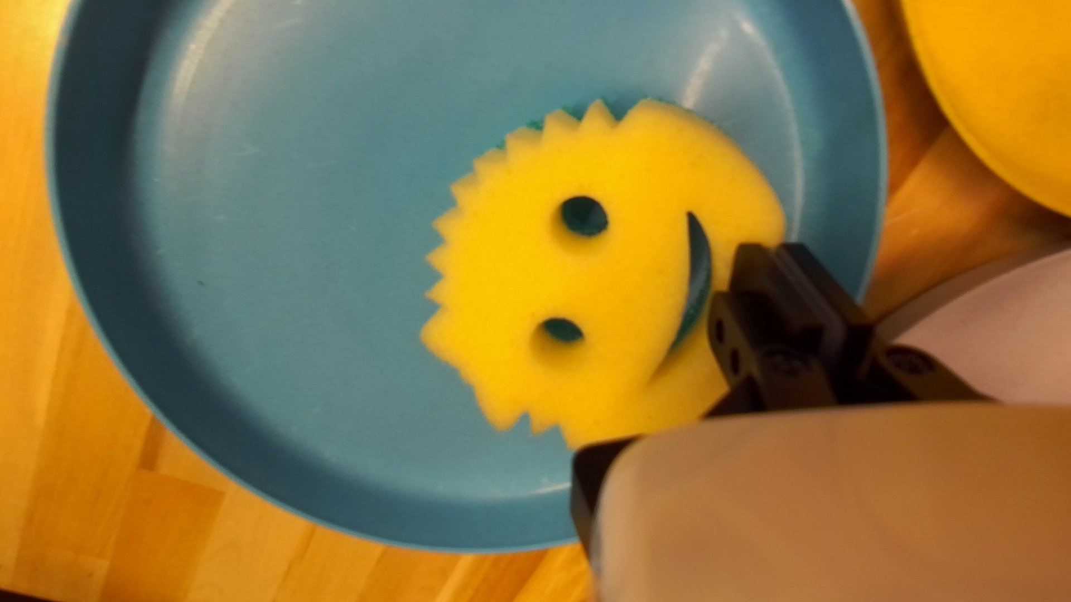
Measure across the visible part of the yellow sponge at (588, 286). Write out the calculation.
True size ≈ 9.9 cm
Edges: (536, 432), (656, 100)
Apparent size = √((656 − 536)² + (432 − 100)²) = 353 px
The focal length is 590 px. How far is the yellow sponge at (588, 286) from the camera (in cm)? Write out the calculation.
Distance from the camera = focal length × true size ÷ apparent size = 590 × 9.9 ÷ 353 = 16.5 cm
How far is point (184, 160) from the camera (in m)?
0.185
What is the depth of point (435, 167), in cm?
19.2
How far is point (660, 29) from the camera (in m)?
0.179
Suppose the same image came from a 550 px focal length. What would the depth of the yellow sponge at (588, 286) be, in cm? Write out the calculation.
Distance from the camera = focal length × true size ÷ apparent size = 550 × 9.9 ÷ 353 = 15.4 cm
